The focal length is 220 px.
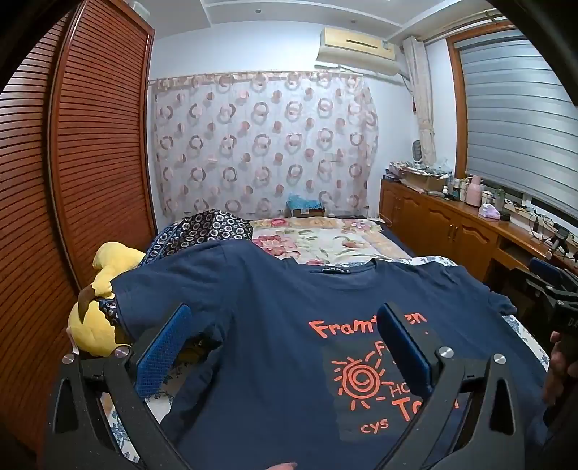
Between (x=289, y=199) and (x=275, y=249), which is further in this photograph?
(x=289, y=199)

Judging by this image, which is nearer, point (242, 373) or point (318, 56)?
point (242, 373)

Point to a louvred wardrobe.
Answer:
[72, 163]

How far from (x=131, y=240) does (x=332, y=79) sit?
2.105 m

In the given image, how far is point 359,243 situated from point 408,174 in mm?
1003

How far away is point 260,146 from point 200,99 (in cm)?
75.1

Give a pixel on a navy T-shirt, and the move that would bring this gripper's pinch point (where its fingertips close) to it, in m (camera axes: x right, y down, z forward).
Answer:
(282,325), offset (-0.001, 0.072, 0.149)

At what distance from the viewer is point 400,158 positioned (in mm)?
2017

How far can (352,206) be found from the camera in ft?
7.060

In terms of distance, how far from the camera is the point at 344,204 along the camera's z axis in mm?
2145

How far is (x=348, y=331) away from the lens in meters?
0.282

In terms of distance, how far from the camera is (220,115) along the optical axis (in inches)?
68.46

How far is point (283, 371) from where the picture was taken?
221 millimetres

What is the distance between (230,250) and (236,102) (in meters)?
1.905

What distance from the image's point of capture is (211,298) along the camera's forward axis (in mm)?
246

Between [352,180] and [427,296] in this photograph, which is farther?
[352,180]

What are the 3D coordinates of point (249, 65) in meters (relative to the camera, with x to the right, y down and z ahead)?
(-0.313, -1.648, 1.558)

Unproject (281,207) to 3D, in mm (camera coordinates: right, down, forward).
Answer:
(-14, -349, 2141)

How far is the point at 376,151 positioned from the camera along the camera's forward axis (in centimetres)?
197.7

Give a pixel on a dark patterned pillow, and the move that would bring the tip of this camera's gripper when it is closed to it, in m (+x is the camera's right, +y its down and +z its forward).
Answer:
[202, 231], offset (-0.144, -0.056, 0.254)

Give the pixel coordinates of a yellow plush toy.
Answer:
(91,331)
